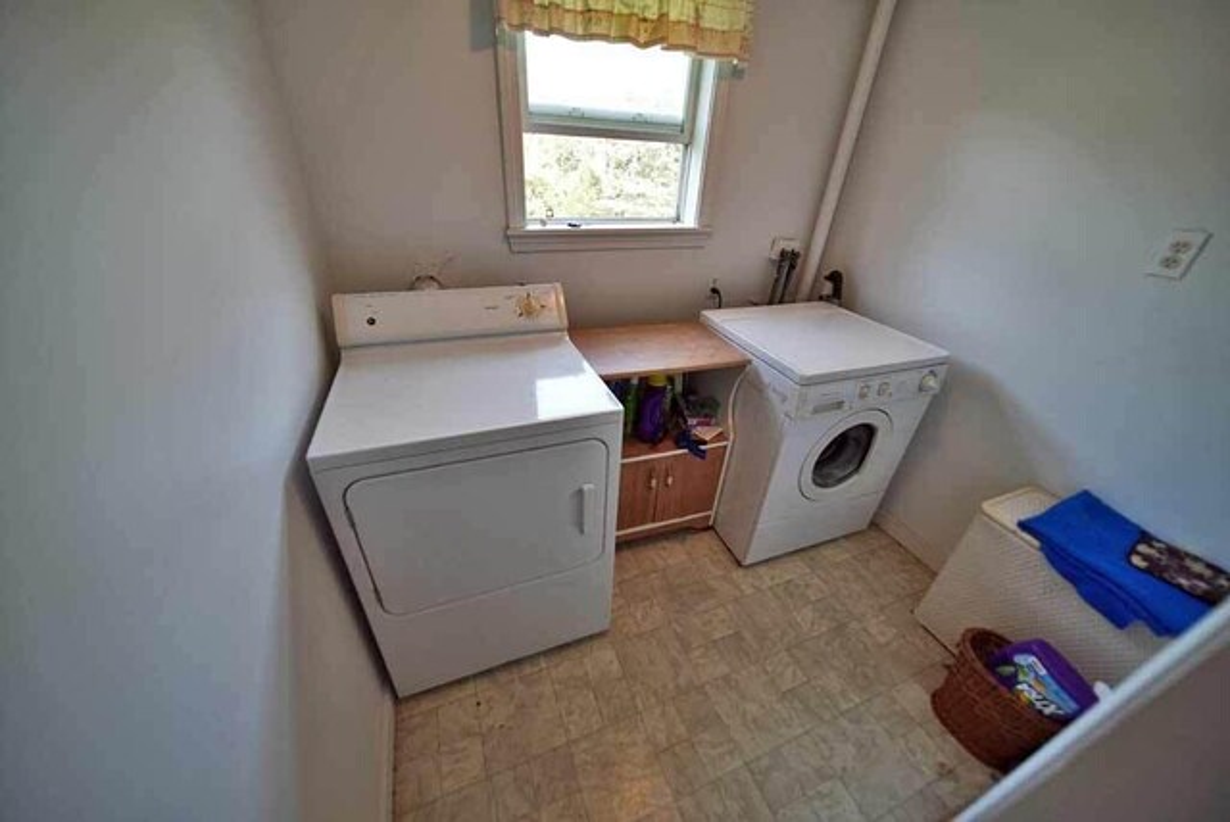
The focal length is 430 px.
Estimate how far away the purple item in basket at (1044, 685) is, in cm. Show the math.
Edges: (1003, 645), (1080, 715)
True span ≈ 30.0 cm
Apparent span = √((1080 - 1003)² + (715 - 645)²) = 104 px
Distance from the camera = focal length · true span / apparent span = 430 · 30.0 / 104 = 124.0 cm
